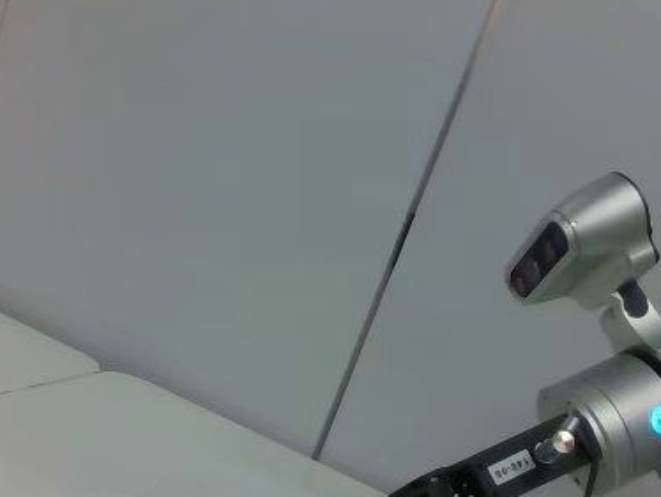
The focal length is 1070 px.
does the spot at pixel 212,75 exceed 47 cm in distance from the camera yes
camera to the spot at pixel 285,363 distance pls ~85.1 cm
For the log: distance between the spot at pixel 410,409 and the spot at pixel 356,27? ~29.3 cm
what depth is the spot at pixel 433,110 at ~82.1 cm
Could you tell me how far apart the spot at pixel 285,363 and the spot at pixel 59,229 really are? ~22.8 cm
